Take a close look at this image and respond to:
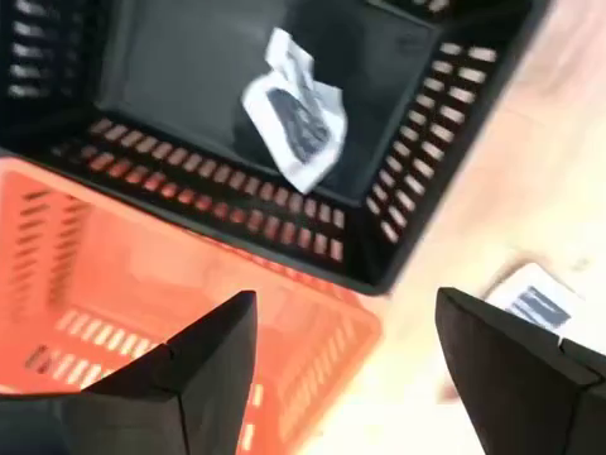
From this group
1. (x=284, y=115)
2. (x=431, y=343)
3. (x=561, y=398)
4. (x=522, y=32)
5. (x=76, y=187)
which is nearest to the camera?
(x=561, y=398)

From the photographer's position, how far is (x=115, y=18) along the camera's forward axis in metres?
0.166

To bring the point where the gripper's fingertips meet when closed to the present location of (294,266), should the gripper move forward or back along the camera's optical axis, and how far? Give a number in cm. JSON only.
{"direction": "forward", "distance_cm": 4.2}

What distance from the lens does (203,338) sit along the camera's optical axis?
0.076m

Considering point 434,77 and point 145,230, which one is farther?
point 145,230

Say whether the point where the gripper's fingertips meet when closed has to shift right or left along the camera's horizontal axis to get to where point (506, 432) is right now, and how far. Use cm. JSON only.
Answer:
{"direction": "right", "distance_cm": 2.7}

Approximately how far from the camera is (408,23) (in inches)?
6.39

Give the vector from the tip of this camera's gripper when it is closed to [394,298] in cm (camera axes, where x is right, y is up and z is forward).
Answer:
(3.8, -1.8, 10.8)

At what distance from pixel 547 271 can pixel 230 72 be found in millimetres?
182

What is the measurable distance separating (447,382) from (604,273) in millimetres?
102

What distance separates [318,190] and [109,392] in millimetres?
145

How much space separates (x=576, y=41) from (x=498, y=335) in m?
0.148

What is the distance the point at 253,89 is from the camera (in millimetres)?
172

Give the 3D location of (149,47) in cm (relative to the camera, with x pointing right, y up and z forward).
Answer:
(-6.4, 7.5, 17.2)

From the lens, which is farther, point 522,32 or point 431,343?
point 431,343

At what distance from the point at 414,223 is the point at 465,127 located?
0.117 feet

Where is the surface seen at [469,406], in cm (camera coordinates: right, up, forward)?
(3.6, -3.9, 8.8)

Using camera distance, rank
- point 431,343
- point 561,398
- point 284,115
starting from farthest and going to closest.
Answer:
point 431,343 > point 284,115 > point 561,398

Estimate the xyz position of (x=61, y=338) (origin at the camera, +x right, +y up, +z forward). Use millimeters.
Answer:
(-123, -56, 207)

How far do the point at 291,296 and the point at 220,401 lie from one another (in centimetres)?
14.3

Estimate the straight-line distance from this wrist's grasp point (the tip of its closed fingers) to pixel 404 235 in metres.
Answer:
0.049

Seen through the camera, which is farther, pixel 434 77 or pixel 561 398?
pixel 434 77

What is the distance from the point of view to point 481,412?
0.083 metres

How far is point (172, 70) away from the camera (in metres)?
0.175

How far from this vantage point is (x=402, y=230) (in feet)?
0.490

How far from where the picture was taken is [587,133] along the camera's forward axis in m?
0.177

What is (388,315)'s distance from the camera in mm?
222
